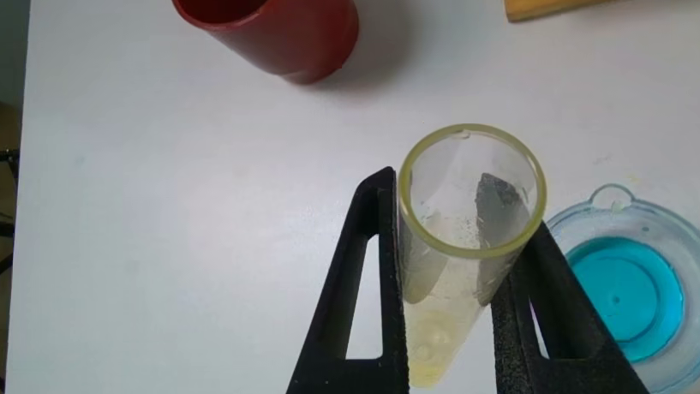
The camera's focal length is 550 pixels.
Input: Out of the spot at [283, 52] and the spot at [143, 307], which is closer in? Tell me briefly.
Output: The spot at [283, 52] is in front.
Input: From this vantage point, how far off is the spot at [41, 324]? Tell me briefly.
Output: Depth: 422mm.
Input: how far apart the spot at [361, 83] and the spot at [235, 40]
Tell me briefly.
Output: Around 88mm, point to point.
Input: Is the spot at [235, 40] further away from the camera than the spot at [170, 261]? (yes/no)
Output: No.
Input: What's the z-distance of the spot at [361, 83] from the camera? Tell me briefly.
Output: The camera is 353mm from the spot at [361, 83].
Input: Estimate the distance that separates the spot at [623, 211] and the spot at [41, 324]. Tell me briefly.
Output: ~405mm
